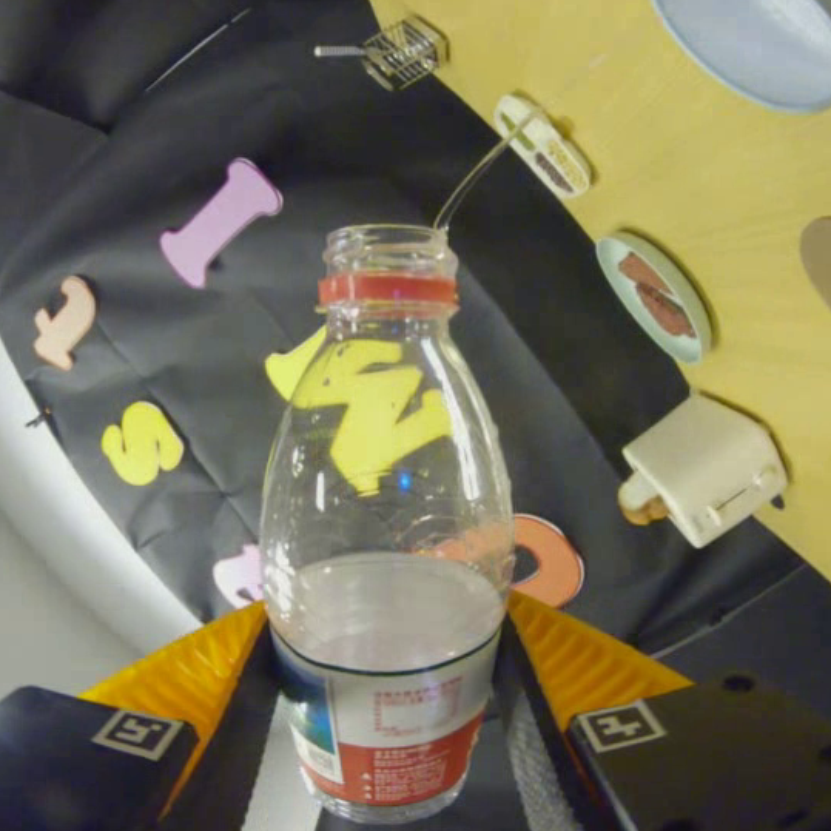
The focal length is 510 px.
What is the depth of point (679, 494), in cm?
49.2
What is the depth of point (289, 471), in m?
0.103
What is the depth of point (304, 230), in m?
0.873
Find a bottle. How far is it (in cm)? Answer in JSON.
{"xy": [384, 526], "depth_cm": 9.6}
